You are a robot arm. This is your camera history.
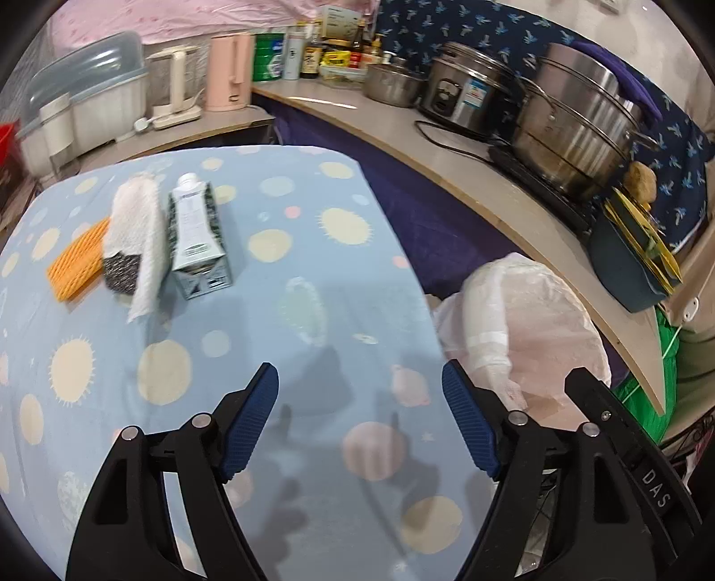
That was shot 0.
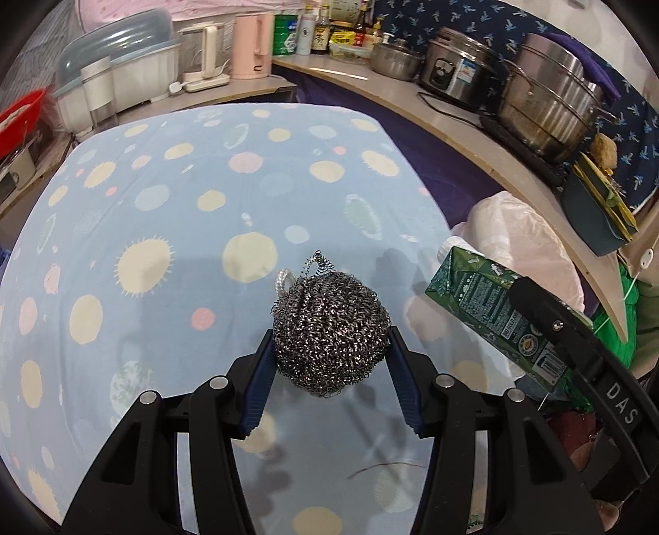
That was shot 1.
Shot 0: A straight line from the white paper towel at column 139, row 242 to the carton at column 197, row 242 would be 5 cm long.
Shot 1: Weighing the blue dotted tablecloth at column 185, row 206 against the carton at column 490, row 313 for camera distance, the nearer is the carton.
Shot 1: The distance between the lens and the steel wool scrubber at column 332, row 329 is 10 cm.
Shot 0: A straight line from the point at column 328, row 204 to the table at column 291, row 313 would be 17 cm long.
